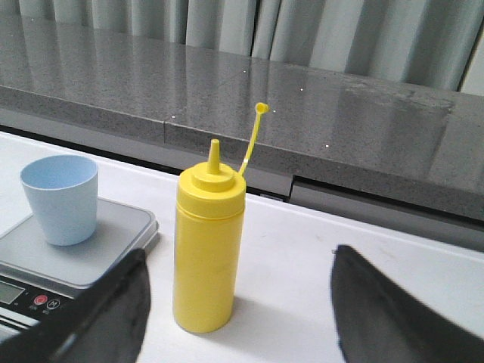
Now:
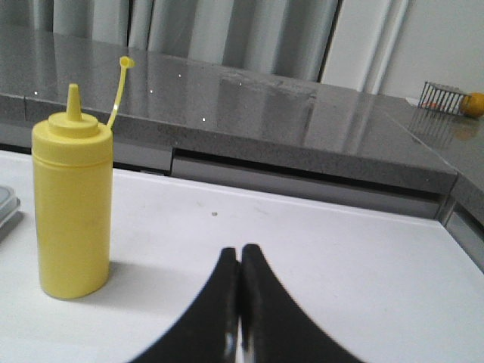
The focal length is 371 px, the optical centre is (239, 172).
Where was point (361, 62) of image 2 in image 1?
out of view
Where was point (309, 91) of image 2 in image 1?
[447, 105]
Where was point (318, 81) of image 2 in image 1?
[458, 88]
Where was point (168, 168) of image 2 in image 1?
[287, 193]
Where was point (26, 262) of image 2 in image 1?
[162, 287]
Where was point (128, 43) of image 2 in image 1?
[251, 53]
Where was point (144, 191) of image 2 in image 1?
[263, 218]
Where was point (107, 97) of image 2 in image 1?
[233, 120]
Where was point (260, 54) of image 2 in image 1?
[389, 60]
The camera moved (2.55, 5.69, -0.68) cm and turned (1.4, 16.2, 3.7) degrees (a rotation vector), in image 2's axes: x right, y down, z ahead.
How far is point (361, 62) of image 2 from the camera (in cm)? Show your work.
Match in image 1: out of view, so can't triangulate
Depth: about 111.0 cm
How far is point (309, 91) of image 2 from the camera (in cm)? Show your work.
Match in image 1: (447, 105)
Lens distortion: small
Corrected for the turn = (447, 105) rotated by (-1.4, -16.2, -3.7) degrees = (321, 112)
Shift in y = 112 - 91 = 21 px
Pixels from centre = 112 - 172 = -60 px
Depth = (focal length * move down - pixels from centre * move ahead) / shift = (371 * 5.69 - (-60) * (-0.68)) / 21 = (2110.99 - 40.8) / 21 = 2070.19 / 21 = 98.6 cm
